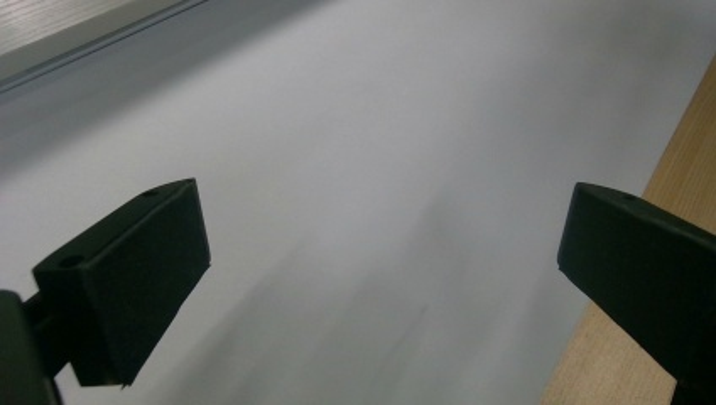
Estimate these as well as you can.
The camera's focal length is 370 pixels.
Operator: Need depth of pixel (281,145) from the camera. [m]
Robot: Close to 0.160 meters.
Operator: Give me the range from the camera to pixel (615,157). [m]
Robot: Its depth is about 0.177 meters.
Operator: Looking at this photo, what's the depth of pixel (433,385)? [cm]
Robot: The depth is 11.5 centimeters.
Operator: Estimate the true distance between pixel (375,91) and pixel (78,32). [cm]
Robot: The distance is about 14.0 centimeters.
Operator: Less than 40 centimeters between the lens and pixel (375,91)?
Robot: Yep
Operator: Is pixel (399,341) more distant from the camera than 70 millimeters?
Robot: Yep
